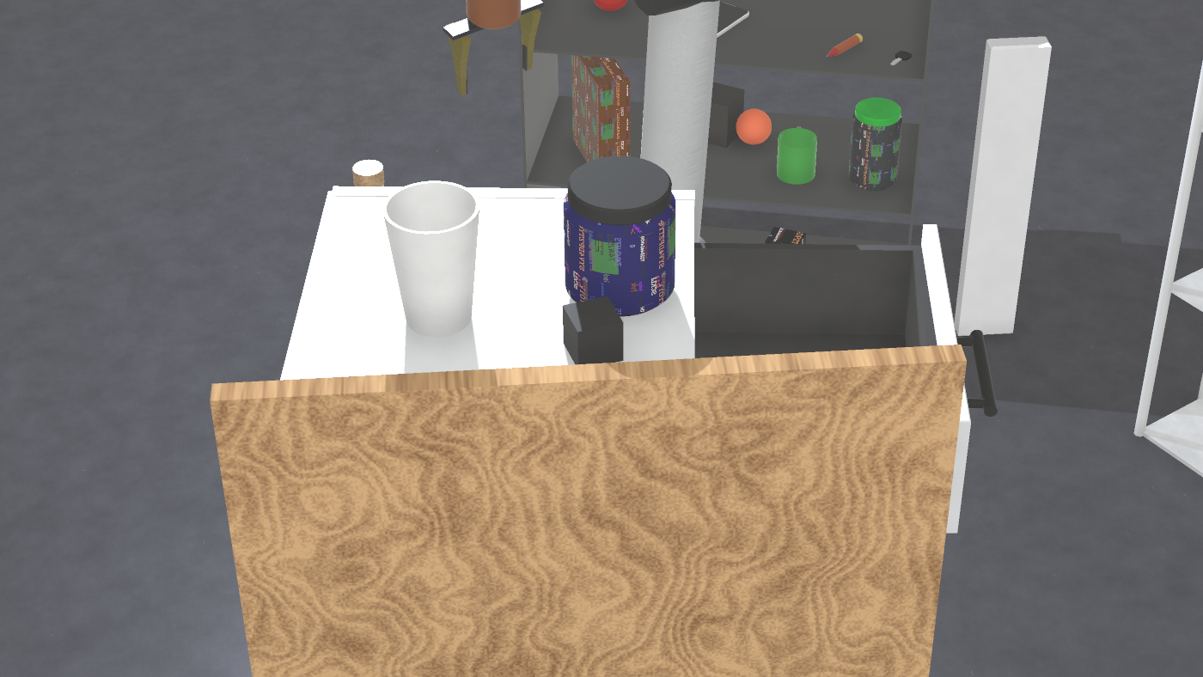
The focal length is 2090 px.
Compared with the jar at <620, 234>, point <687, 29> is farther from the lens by 0.38m.
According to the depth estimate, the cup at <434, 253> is 1.59m from the camera.
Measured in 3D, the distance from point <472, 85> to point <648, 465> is 3.21m.
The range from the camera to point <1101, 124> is 4.51m.
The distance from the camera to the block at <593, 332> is 1.59m.
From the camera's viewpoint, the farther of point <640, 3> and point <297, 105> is point <297, 105>.
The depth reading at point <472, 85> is 4.67m.
